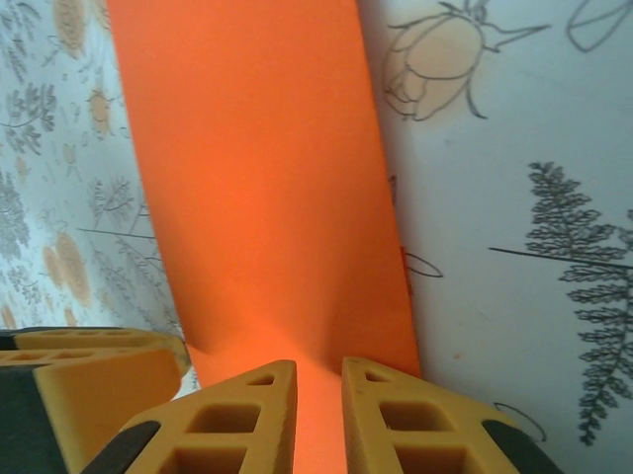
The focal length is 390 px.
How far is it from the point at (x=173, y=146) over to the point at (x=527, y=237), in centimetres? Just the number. 10.1
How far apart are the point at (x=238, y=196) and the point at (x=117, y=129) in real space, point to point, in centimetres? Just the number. 7.8
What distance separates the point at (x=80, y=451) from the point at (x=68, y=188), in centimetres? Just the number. 14.6
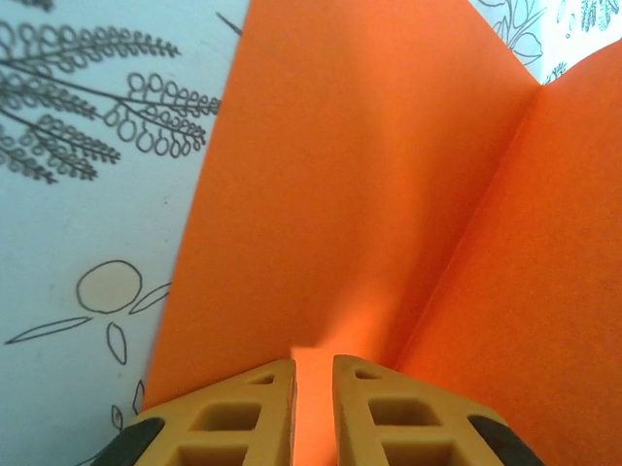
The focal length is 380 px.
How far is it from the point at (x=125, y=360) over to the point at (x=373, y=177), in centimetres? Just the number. 5.9
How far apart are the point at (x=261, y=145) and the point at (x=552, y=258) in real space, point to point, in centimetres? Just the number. 6.6
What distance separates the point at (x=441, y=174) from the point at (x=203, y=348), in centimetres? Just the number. 7.0
